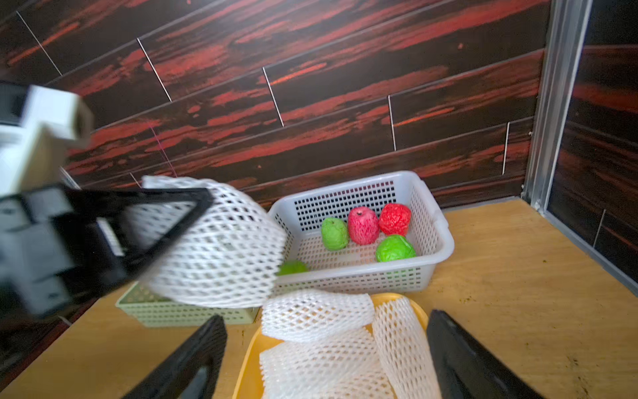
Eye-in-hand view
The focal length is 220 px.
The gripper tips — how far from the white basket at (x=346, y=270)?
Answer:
23.7 cm
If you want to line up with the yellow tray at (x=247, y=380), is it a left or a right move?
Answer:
Left
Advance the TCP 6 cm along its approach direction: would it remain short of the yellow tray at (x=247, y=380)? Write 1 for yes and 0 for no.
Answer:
1
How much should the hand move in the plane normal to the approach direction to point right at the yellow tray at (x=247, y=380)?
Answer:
Left by 9.8 cm, down by 23.3 cm
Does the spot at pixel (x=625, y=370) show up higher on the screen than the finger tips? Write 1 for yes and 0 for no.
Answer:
0
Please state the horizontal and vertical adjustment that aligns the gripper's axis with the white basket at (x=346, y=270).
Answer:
Right by 3.3 cm, down by 14.6 cm
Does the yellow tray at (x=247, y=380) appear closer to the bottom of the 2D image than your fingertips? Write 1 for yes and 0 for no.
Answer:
1
